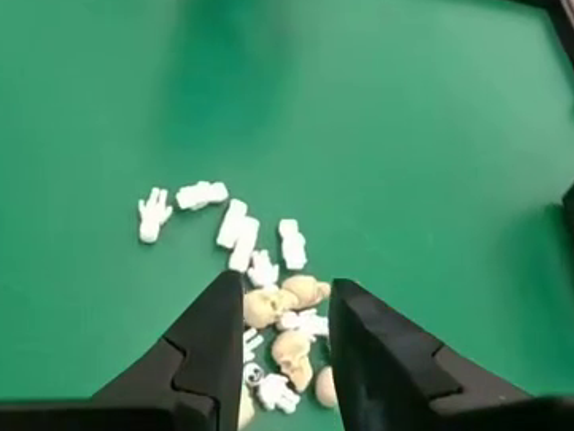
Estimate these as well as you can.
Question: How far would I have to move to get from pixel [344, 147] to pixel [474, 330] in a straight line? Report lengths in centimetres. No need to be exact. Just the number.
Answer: 16

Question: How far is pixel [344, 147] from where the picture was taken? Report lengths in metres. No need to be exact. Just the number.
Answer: 0.41

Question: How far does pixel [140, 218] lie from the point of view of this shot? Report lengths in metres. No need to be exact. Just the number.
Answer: 0.31

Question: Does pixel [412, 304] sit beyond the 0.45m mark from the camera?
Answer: No.

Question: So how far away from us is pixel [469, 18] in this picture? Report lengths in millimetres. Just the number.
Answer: 560

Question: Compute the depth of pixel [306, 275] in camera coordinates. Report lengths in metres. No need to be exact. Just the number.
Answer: 0.32

